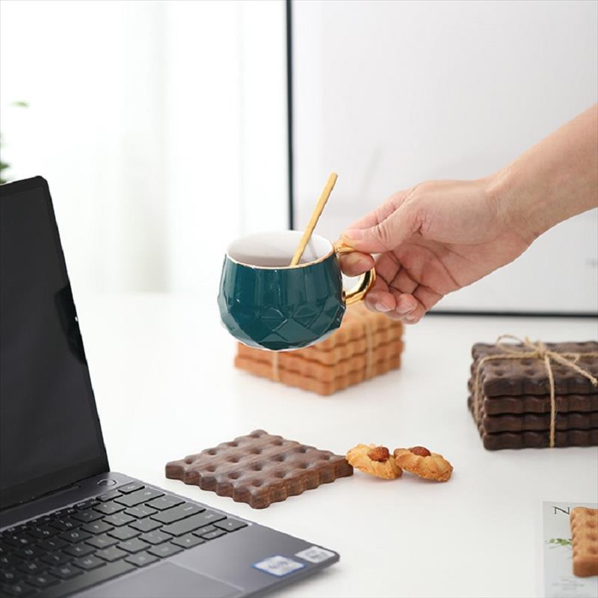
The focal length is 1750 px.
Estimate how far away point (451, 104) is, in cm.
160.3
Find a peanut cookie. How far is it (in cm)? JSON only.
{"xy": [424, 463], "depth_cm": 121.8}
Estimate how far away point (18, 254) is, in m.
1.168
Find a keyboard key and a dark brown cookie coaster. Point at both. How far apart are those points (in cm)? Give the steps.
Keyboard key: pixel (193, 522), depth ≈ 112.0 cm
Dark brown cookie coaster: pixel (259, 469), depth ≈ 122.1 cm
Difference across the image ≈ 4.7 cm
Depth difference = 122.1 - 112.0 = 10.1 cm
Total distance = sqrt(difference across the image^2 + depth difference^2) = sqrt(4.7^2 + 10.1^2) = 11.1 cm
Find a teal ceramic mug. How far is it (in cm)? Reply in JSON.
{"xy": [284, 290], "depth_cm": 115.2}
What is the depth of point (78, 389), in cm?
119.0
